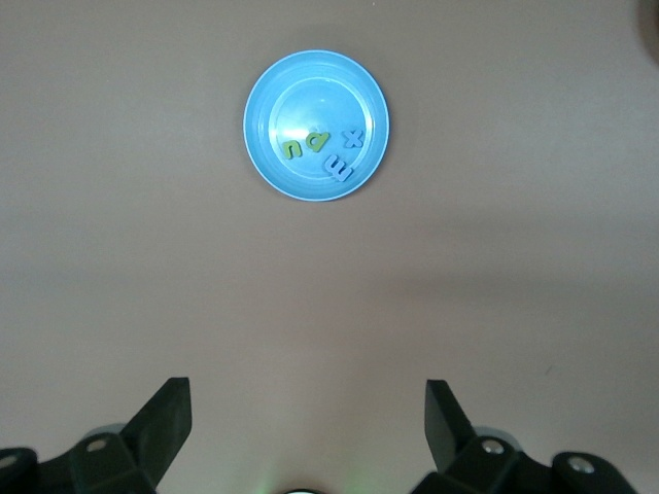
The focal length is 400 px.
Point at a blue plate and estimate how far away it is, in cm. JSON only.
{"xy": [316, 115], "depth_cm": 56.1}
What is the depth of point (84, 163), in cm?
58.8
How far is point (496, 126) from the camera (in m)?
0.556
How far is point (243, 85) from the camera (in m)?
0.560
